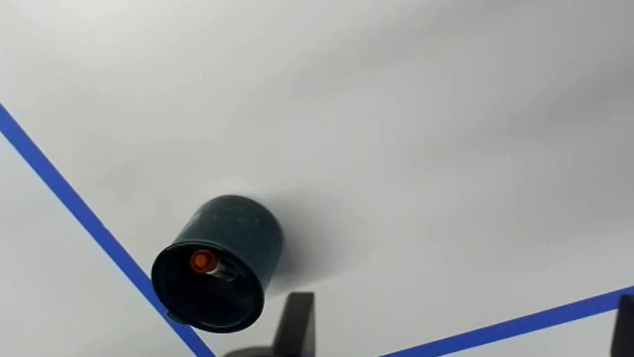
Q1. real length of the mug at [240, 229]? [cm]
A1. 13.2

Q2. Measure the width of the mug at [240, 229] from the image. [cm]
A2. 9.2

